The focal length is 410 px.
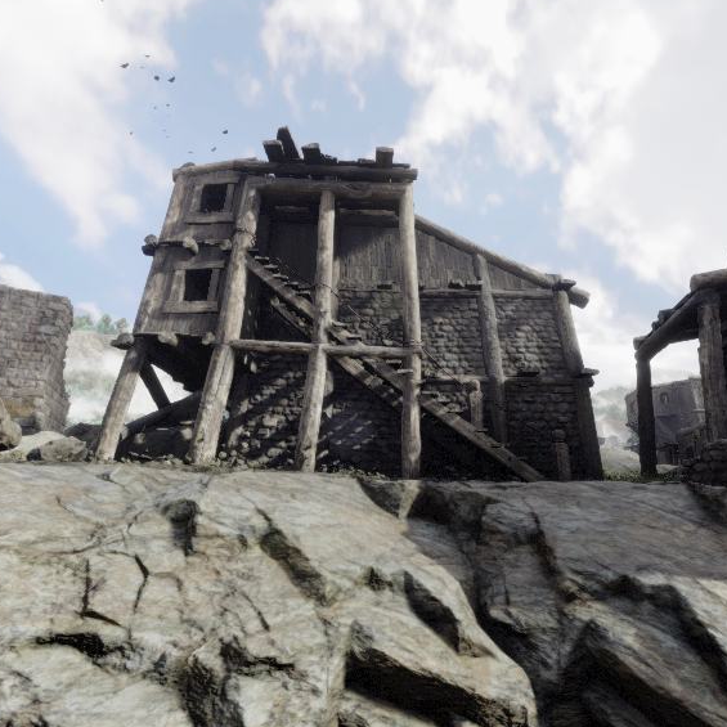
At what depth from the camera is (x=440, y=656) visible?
443 cm

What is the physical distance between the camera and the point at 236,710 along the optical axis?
11.7 ft

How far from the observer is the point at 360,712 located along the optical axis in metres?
4.17

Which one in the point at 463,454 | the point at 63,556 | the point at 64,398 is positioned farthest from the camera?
the point at 64,398

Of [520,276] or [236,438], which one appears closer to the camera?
[236,438]

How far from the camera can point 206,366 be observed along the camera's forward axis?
12.2 m

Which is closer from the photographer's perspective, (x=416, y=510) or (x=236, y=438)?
(x=416, y=510)

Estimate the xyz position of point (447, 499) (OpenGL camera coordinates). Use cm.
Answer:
(154, -250, -756)

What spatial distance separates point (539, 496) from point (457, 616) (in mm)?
2989

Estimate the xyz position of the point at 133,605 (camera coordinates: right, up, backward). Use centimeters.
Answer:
(-226, -237, -413)

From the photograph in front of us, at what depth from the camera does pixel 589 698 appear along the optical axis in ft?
14.6

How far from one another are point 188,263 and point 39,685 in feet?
31.3

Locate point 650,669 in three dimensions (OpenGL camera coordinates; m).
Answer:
(2.85, -3.04, -4.07)

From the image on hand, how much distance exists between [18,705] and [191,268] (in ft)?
31.2

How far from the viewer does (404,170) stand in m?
11.7

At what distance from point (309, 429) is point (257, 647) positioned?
222 inches

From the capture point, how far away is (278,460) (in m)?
11.4

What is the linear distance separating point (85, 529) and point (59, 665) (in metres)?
1.50

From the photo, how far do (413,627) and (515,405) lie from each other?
827 centimetres

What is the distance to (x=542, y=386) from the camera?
39.3 feet

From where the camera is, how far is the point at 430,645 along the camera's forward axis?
4511mm

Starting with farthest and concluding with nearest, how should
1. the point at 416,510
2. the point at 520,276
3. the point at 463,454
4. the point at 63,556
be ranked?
the point at 520,276, the point at 463,454, the point at 416,510, the point at 63,556
